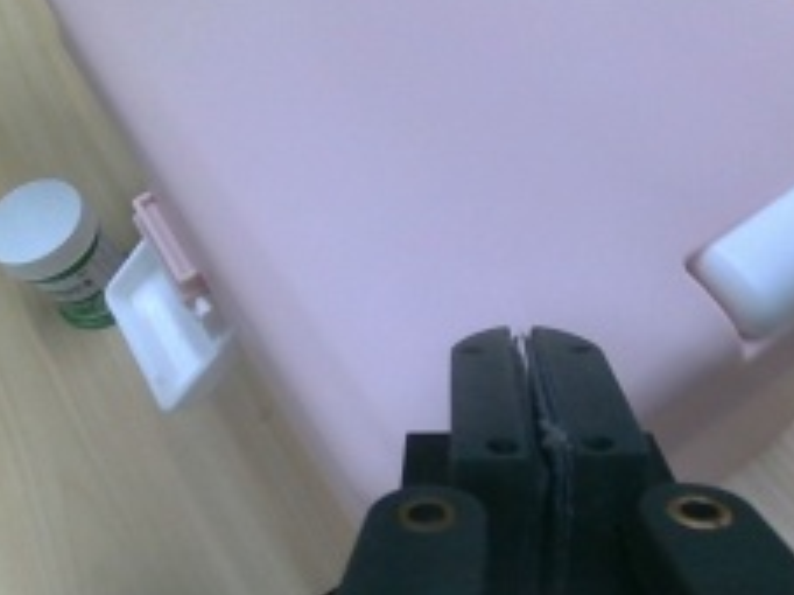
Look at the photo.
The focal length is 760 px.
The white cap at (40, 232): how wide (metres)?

roughly 0.038 metres

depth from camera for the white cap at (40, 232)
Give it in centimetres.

About 28.8 centimetres.

